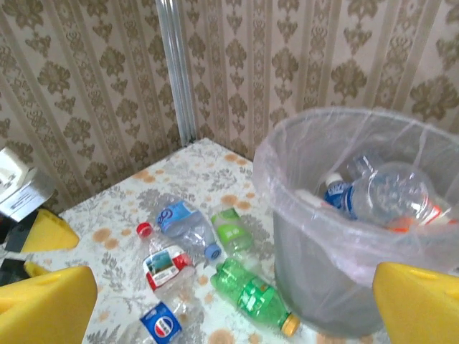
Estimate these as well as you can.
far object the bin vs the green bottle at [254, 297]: The green bottle.
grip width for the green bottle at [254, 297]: 5.7 centimeters.
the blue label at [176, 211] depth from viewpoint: 61.0 centimeters.
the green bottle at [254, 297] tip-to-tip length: 16.0 centimeters.
